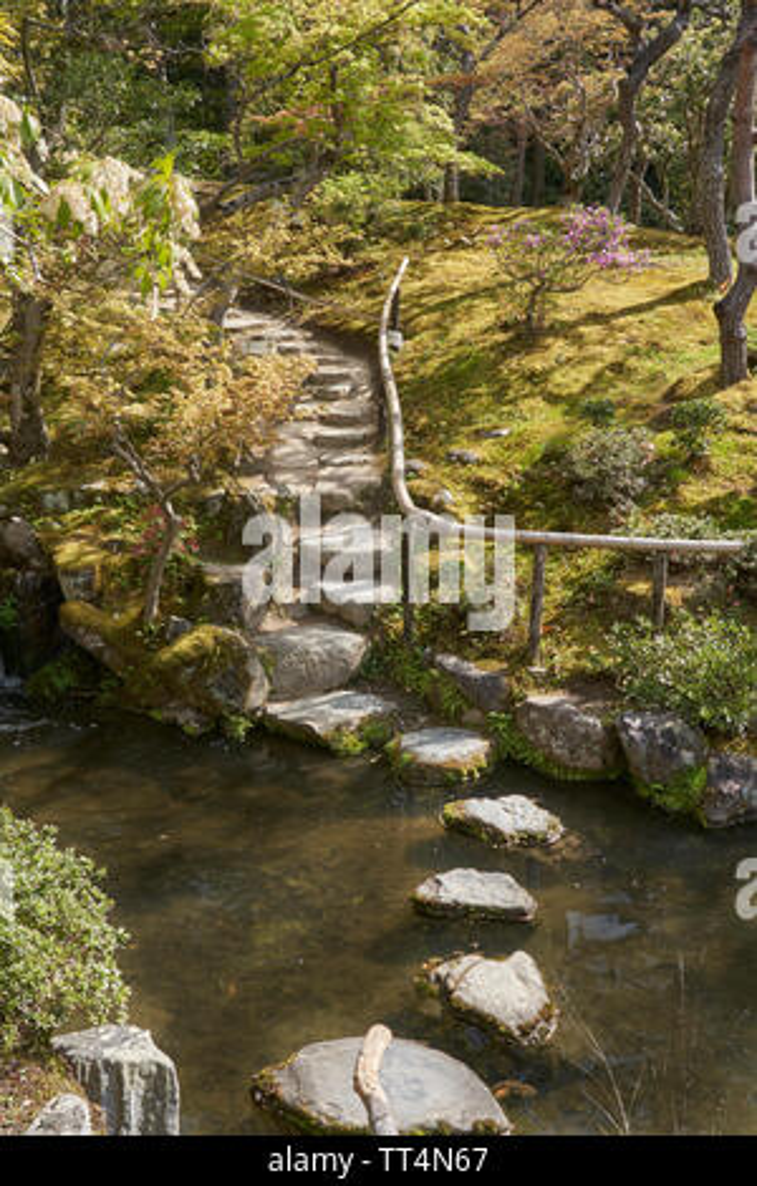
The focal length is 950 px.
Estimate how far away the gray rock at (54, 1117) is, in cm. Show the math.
Edge pixels: (25, 1132), (92, 1132)
True size ≈ 30.5 cm
Apparent size = 92 - 25 = 67 px
Depth = focal length × true size / apparent size = 950 × 30.5 / 67 = 432.5 cm
